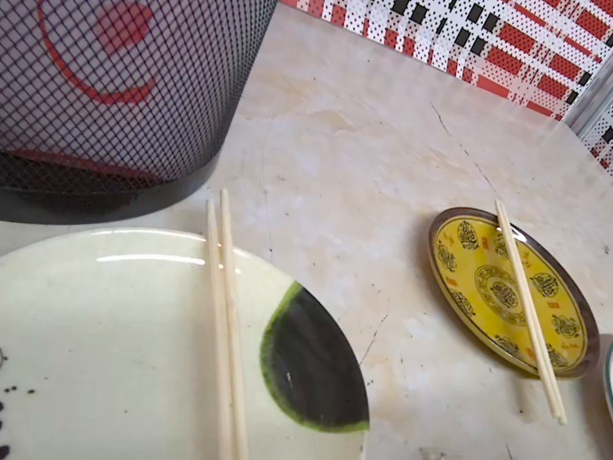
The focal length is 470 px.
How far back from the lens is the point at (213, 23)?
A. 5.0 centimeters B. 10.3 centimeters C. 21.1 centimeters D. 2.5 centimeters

C. 21.1 centimeters

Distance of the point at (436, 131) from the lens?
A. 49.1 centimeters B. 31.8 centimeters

A. 49.1 centimeters

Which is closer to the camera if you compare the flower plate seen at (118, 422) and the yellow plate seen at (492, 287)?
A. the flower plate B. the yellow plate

A. the flower plate

